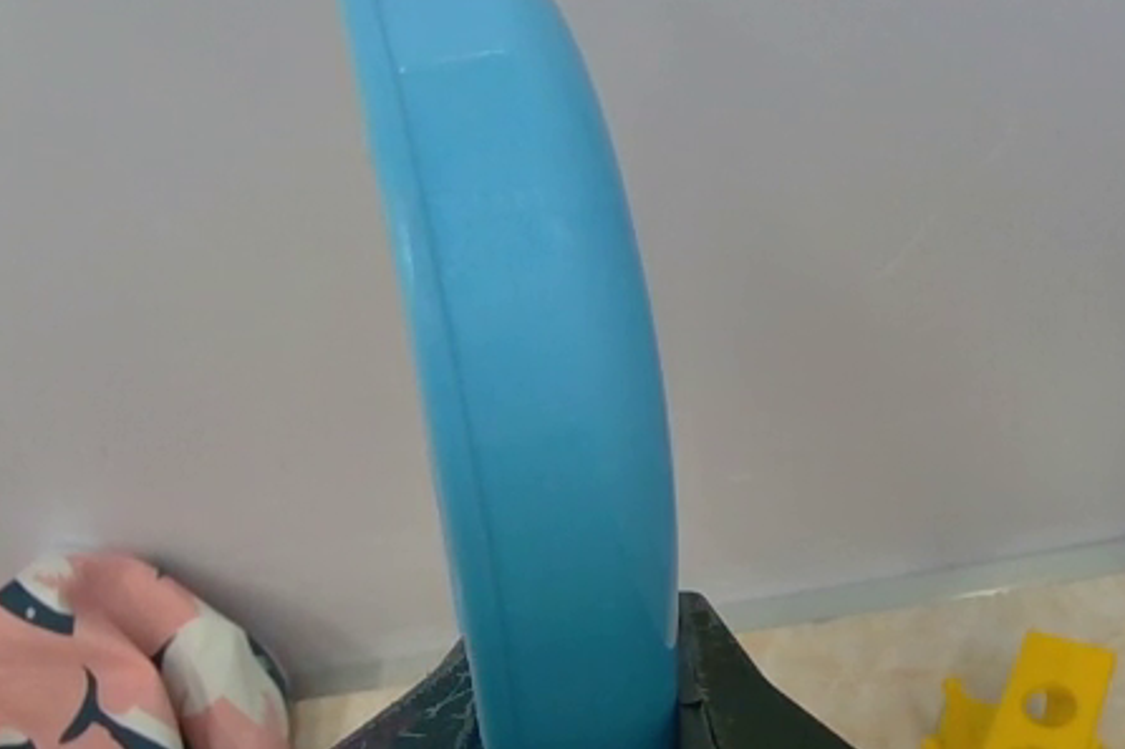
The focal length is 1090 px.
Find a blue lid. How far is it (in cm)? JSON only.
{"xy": [508, 218], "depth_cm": 8.7}
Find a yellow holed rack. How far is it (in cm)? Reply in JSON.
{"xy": [1012, 747], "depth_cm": 45.1}
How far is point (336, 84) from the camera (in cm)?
43.1
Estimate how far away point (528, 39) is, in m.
0.091
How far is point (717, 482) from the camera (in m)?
0.589
